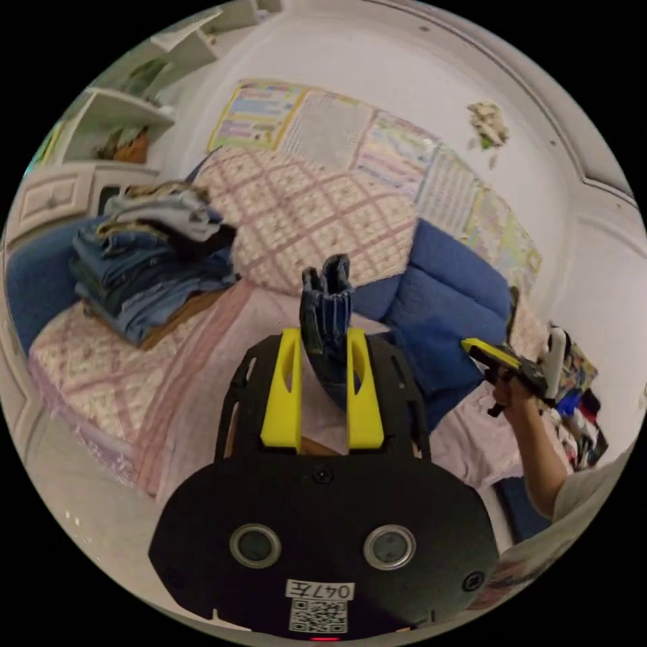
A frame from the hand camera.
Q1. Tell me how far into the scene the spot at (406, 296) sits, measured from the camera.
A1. 1214 mm.

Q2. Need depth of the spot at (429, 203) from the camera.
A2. 1492 mm.

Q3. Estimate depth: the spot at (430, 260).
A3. 1197 mm.

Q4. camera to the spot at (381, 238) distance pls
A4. 1042 mm.

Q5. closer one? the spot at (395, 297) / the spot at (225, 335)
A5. The spot at (225, 335).

